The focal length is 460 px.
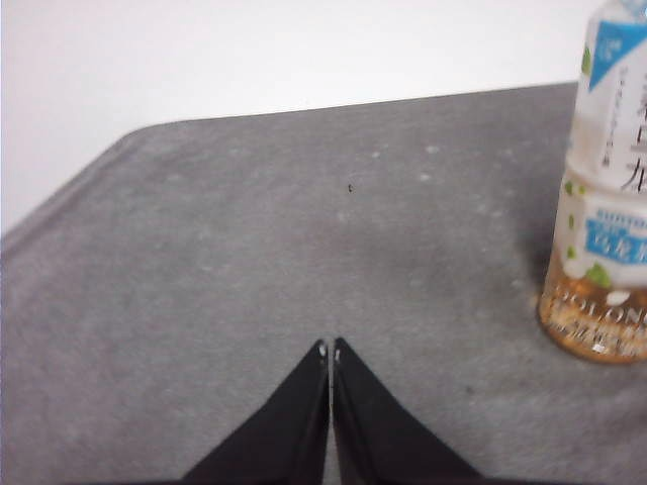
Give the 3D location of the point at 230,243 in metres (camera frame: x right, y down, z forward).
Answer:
(-0.087, 0.000, 0.397)

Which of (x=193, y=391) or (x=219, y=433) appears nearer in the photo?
(x=219, y=433)

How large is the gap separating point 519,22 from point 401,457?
0.662m

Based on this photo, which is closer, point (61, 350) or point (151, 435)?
point (151, 435)

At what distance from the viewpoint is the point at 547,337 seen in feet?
0.891

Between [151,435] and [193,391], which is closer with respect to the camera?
[151,435]

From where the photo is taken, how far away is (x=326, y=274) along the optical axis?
345 mm

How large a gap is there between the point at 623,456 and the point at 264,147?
18.91 inches

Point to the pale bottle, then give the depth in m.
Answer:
[607, 193], 0.210 m

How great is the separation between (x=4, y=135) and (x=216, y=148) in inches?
14.70

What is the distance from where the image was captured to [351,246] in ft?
1.223

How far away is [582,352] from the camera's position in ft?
0.836

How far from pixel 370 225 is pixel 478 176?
0.132m

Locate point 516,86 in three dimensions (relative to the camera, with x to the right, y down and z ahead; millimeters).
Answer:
(259, -220, 647)

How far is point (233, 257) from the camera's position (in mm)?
378

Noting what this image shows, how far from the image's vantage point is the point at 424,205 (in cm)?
41.5

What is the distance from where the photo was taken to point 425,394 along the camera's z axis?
9.73 inches

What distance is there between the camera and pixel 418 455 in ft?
0.234
